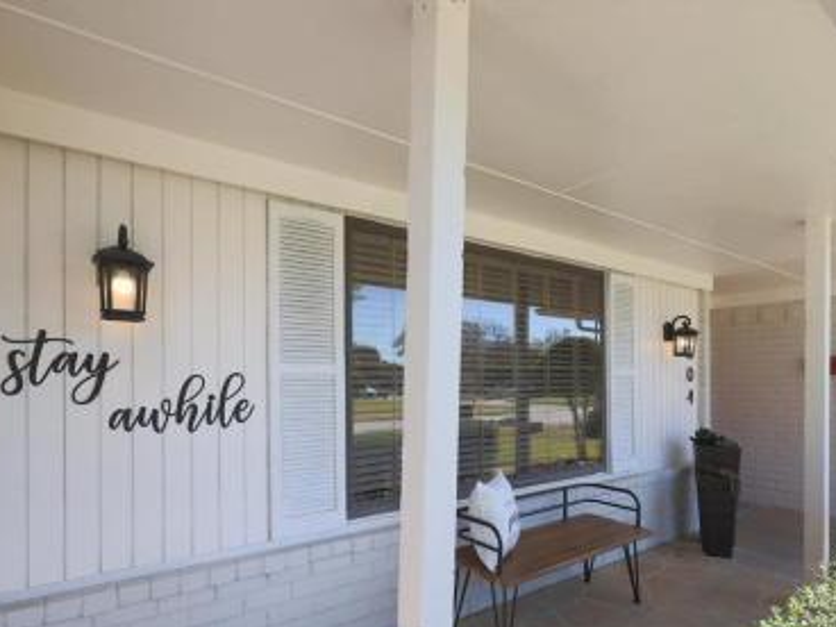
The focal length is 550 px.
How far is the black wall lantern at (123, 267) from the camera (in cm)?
217.6
